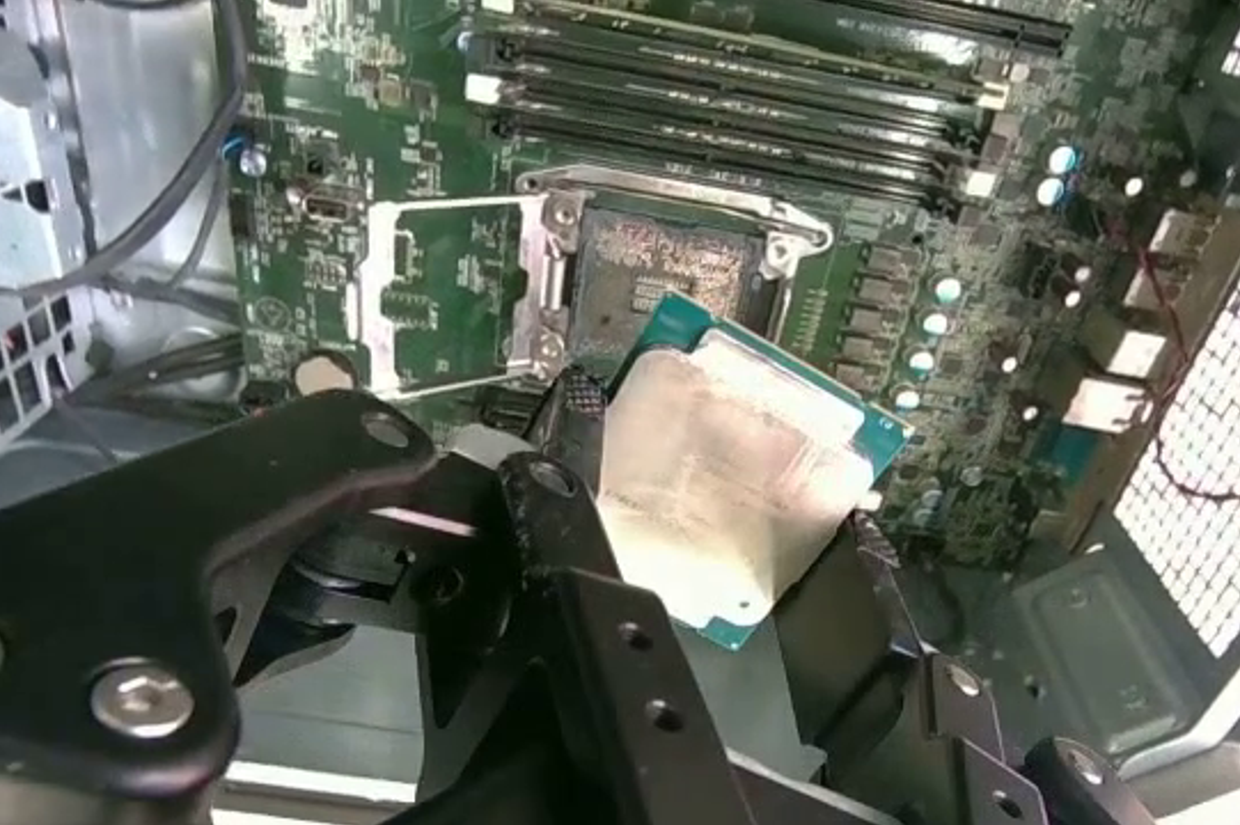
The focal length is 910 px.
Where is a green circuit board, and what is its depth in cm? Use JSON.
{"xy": [906, 120], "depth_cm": 27.1}
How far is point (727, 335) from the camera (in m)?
0.135
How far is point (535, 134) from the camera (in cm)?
27.6
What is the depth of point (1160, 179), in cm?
28.0
